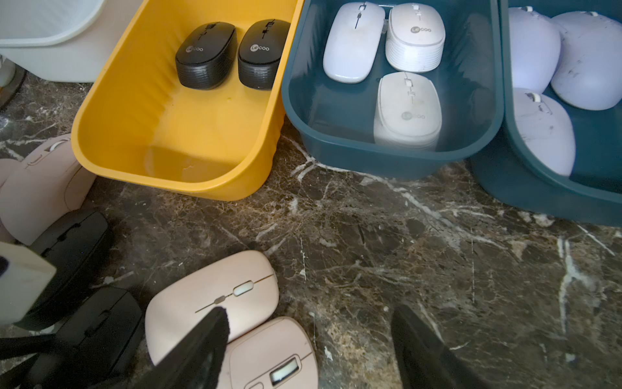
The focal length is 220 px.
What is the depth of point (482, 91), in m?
0.17
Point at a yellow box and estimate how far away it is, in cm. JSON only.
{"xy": [158, 134], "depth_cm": 24.4}
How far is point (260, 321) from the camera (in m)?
0.17
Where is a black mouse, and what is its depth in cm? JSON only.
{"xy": [262, 45], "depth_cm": 23.5}
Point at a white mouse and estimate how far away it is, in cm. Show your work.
Location: (355, 33)
Opposite edges: (329, 34), (377, 48)
Apparent size = sqrt((377 - 329)**2 + (48 - 34)**2) = 50 px
True size ~ 5.5 cm
Distance from the camera = focal length * true size / apparent size = 220 * 5.5 / 50 = 24.2 cm
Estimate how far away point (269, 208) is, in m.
0.21
